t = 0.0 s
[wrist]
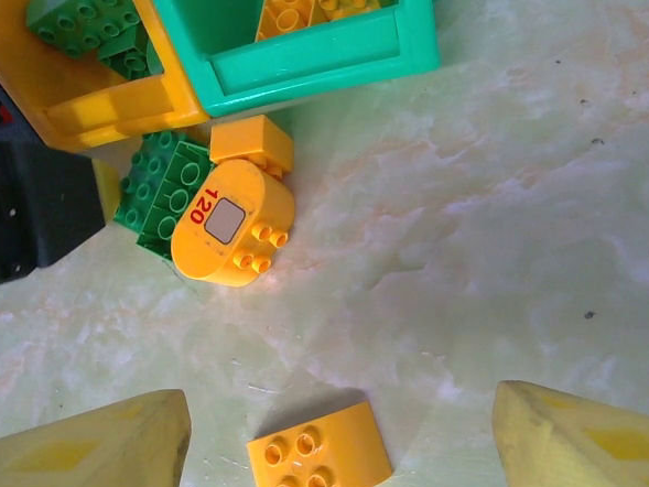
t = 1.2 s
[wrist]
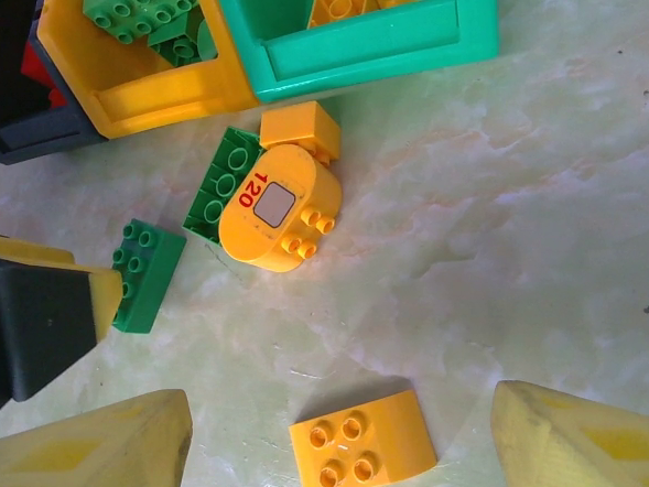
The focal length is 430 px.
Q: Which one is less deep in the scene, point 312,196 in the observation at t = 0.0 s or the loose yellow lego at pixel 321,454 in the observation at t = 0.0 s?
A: the loose yellow lego at pixel 321,454 in the observation at t = 0.0 s
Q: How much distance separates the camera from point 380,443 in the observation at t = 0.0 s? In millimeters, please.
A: 185 millimeters
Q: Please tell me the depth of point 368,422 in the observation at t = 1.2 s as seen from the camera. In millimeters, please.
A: 178 millimeters
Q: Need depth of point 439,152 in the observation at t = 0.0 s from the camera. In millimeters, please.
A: 202 millimeters
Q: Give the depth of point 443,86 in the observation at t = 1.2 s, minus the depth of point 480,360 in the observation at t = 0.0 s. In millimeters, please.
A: 39 millimeters
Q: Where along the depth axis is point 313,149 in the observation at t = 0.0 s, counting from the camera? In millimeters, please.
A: 231 millimeters
